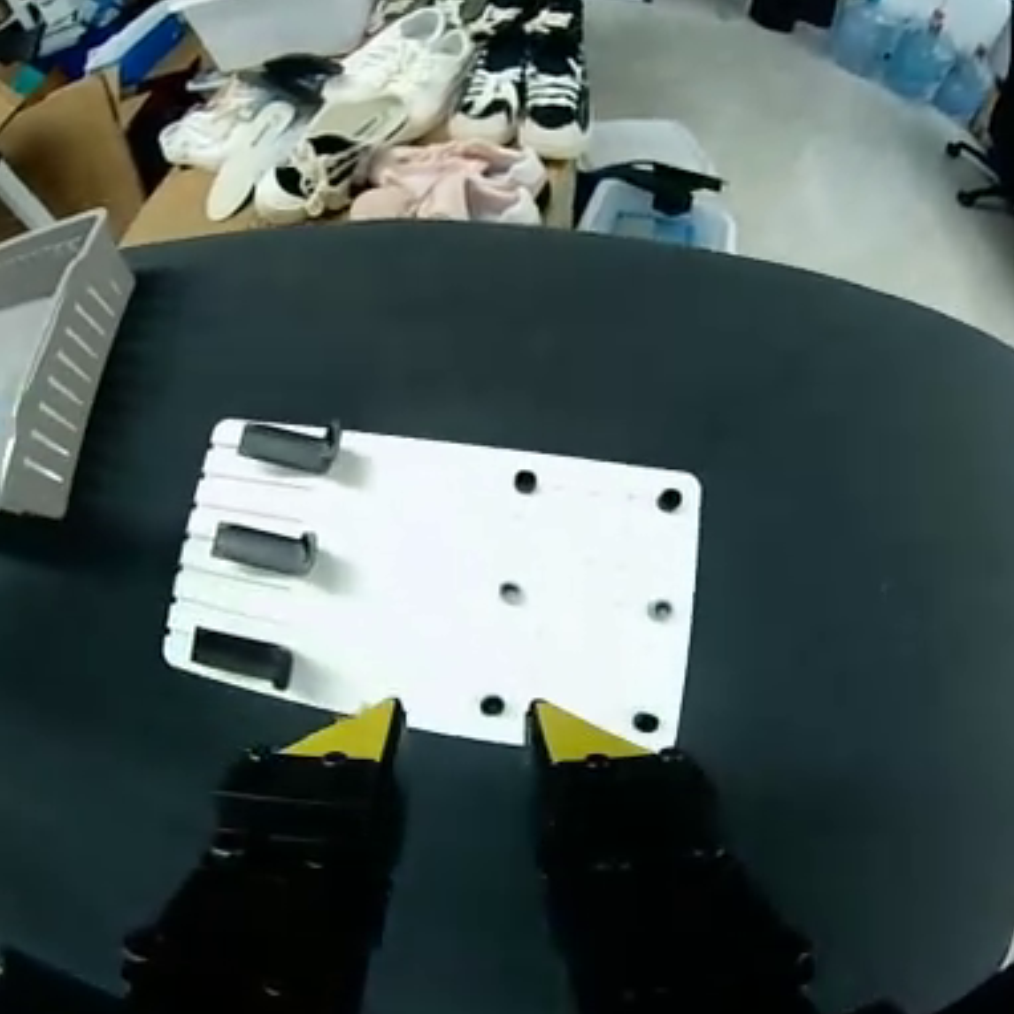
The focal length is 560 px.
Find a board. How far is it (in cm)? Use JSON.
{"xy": [590, 561], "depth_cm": 29.2}
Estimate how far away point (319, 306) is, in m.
0.37
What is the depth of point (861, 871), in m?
0.23
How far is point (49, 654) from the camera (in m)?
0.31
